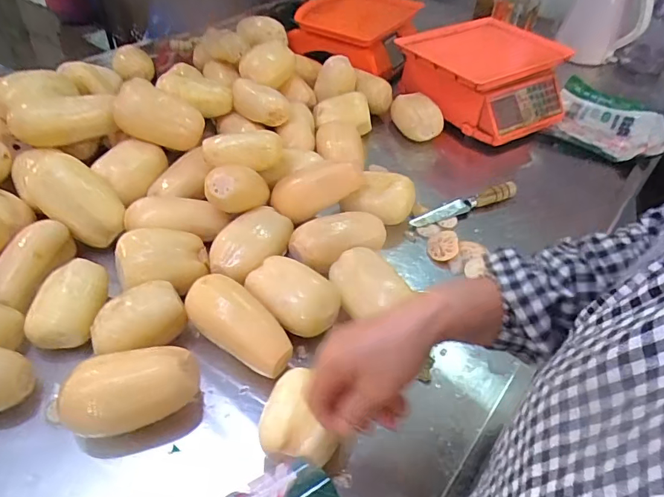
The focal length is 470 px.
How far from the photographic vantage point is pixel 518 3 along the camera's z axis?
1245 mm

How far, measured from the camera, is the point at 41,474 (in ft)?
1.47

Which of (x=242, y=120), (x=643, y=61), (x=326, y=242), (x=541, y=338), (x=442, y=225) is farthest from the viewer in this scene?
(x=643, y=61)

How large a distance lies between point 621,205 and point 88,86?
3.381 feet

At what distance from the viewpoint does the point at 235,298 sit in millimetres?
529

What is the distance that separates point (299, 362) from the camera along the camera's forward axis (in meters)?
0.55

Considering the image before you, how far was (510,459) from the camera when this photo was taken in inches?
8.79

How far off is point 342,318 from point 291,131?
16.48 inches

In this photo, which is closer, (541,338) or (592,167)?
(541,338)

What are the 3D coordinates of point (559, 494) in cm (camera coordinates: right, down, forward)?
(8.5, 9.2, 17.4)

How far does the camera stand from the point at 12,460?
45.6 cm

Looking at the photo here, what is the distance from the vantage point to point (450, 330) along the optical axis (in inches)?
13.85

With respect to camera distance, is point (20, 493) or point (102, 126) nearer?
point (20, 493)

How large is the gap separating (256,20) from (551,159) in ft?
2.45

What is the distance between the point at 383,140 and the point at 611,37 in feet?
2.23

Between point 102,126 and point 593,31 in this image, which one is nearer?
point 102,126

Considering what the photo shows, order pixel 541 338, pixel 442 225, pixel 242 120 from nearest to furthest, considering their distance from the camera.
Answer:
pixel 541 338 < pixel 442 225 < pixel 242 120

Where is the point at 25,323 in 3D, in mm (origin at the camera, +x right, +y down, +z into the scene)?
(-336, 82, 512)

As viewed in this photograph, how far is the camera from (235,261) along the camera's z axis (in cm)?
59.1

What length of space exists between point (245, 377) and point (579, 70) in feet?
3.72

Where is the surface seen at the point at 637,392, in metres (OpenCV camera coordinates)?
(0.113, 0.053, 0.172)

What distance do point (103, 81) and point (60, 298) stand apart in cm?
59.6

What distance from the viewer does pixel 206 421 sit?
1.613 ft
